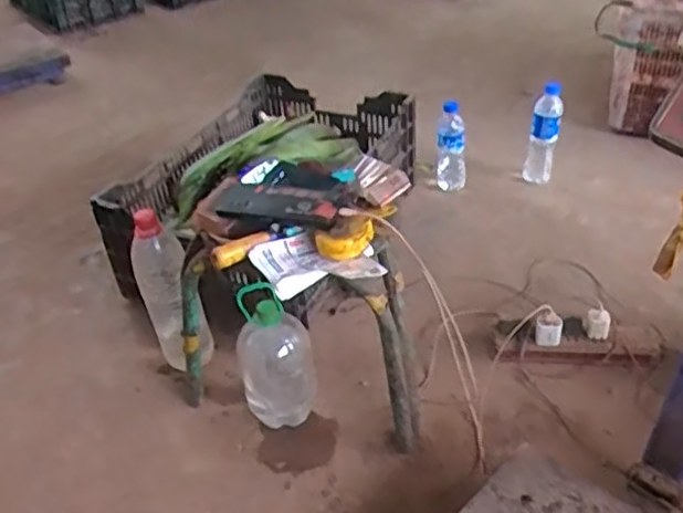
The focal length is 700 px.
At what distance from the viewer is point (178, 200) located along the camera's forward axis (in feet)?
4.555

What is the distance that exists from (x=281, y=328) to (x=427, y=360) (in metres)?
0.313

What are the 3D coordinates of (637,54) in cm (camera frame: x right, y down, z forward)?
(78.4, -53.5, 186.4)

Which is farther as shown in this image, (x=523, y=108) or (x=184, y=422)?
(x=523, y=108)

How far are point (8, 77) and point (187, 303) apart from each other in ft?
4.749

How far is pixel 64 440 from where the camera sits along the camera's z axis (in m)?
1.083

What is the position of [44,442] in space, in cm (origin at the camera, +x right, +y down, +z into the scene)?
(-45.1, 28.3, 107.0)

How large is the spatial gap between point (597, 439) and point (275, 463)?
0.494 m

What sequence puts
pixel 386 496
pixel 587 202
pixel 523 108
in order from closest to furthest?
pixel 386 496
pixel 587 202
pixel 523 108

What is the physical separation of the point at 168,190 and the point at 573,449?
903 millimetres

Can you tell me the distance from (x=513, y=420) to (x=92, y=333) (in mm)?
791

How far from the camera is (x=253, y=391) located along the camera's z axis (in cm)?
108.6

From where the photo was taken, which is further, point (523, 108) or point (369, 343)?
point (523, 108)

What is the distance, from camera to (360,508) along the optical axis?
1.012 m

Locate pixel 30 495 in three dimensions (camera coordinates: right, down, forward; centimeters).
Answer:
(-44.3, 34.1, 100.2)

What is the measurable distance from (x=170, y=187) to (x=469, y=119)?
97.3 cm

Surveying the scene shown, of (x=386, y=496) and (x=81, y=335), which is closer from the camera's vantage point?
(x=386, y=496)

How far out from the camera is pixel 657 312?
1290mm

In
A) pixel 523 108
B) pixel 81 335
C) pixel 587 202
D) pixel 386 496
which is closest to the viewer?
pixel 386 496

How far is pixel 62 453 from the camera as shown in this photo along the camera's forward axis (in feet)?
3.491

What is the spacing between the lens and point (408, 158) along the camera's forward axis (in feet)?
5.182

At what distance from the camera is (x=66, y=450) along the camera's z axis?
1071 millimetres

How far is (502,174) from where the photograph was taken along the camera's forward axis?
69.44 inches
